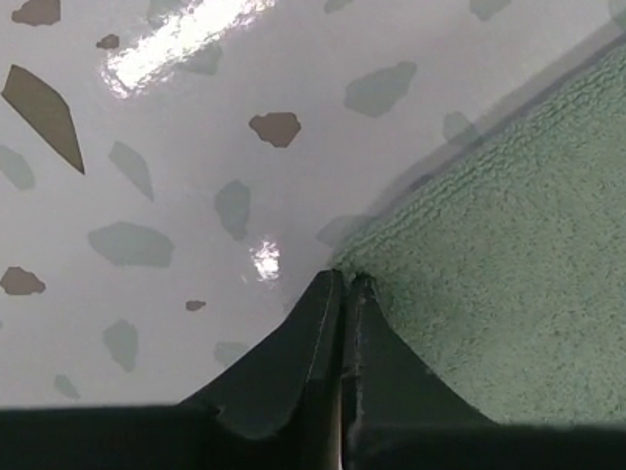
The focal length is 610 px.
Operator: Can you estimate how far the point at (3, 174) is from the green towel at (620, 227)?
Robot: Approximately 5.8 inches.
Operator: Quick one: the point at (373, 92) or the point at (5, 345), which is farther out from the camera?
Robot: Farther: the point at (5, 345)
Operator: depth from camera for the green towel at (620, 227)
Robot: Looks like 5.4 inches.
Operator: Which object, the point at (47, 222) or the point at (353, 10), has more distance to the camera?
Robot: I think the point at (47, 222).
